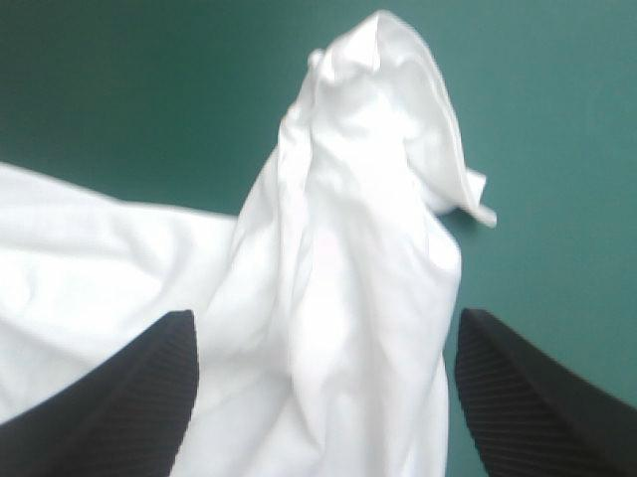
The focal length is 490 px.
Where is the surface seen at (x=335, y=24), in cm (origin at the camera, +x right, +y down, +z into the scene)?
(1.3, -13.3, 34.4)

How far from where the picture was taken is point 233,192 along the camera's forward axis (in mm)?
326

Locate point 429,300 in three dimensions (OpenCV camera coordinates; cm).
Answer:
(6.4, 4.9, 28.2)

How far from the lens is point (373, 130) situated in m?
0.316

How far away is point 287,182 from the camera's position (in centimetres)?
31.2

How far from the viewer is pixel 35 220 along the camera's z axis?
0.330m

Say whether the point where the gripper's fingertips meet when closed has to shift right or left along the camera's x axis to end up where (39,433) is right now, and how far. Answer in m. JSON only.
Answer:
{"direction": "left", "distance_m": 0.040}

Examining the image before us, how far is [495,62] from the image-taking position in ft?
1.077

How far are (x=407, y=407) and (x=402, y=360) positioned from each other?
0.027m

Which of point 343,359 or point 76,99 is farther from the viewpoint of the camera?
point 76,99

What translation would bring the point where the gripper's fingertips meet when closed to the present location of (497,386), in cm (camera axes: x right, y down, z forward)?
(3.4, 0.2, -2.5)

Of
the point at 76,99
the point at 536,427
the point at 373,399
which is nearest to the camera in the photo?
the point at 536,427

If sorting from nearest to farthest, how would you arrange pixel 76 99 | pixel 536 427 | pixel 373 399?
pixel 536 427, pixel 373 399, pixel 76 99

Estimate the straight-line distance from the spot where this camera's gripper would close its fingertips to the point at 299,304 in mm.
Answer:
168

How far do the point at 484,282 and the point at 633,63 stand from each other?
0.570 ft

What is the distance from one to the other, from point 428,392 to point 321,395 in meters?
0.061

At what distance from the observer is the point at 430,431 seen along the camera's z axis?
0.919ft

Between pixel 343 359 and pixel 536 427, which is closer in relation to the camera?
pixel 536 427

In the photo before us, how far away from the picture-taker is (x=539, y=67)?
0.325 meters

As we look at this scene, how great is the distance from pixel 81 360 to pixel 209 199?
12.8 cm

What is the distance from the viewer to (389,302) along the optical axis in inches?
11.04

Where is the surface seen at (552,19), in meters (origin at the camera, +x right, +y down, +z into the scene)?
(0.157, -0.131, 0.331)

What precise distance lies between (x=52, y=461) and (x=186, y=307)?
10.02 inches

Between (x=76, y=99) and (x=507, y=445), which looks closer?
(x=507, y=445)

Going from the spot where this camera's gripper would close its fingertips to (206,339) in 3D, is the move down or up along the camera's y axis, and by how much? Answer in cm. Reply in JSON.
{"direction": "down", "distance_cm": 4.1}

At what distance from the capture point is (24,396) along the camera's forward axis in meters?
0.311

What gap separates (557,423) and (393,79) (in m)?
0.279
